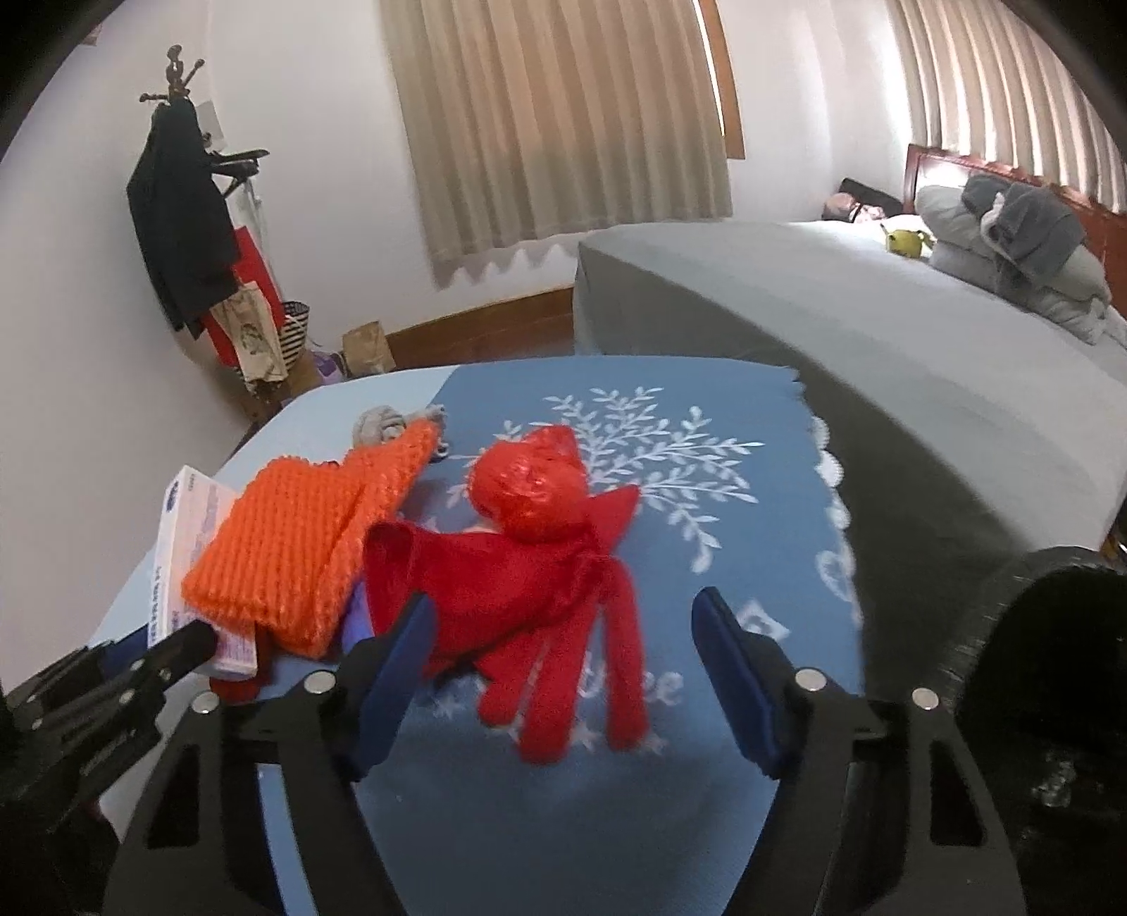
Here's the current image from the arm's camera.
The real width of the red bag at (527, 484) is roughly 5.4 cm.
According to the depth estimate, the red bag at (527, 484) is 18.2 cm from the camera.
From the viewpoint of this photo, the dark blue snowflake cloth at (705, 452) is 27.3 cm away.
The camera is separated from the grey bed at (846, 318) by 54.5 cm.
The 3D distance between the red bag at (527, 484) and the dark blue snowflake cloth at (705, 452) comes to 14.2 cm.
